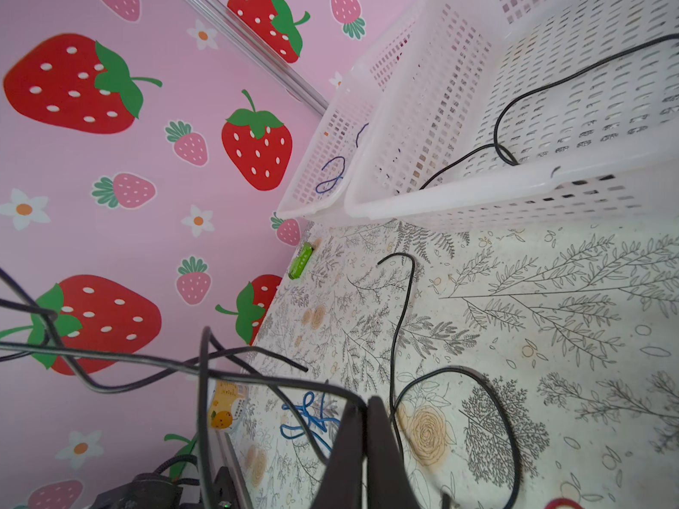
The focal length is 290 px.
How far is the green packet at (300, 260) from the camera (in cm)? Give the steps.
Actual span ~ 7.7 cm
Edge pixels: (291, 278), (309, 243)
Span in the image = sqrt((309 - 291)**2 + (278 - 243)**2) = 39 px
Distance = focal length * actual span / span in the image = 290 * 7.7 / 39 = 57.3 cm
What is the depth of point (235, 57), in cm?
68.9
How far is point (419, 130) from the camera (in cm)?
32.7
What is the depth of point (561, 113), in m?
0.258
